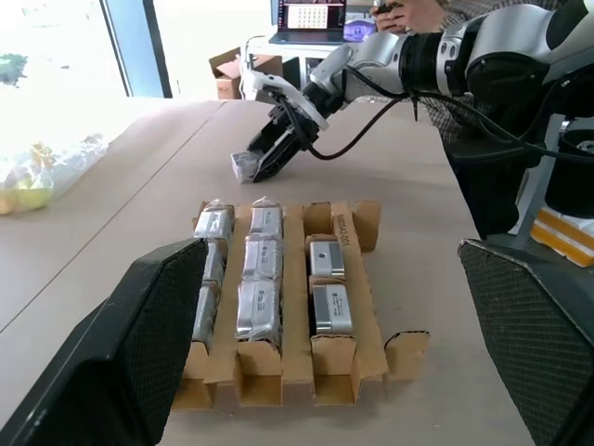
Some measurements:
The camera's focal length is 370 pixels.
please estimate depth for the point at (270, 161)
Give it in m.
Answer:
Depth: 0.441 metres.
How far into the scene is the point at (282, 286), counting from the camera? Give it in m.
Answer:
Somewhere near 0.256 metres.
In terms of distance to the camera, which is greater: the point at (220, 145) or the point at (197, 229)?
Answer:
Looks like the point at (220, 145).
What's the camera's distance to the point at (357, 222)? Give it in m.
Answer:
About 0.325 metres.
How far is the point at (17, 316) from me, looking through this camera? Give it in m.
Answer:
Estimated at 0.293 metres.
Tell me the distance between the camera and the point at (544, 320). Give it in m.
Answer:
Estimated at 0.066 metres.
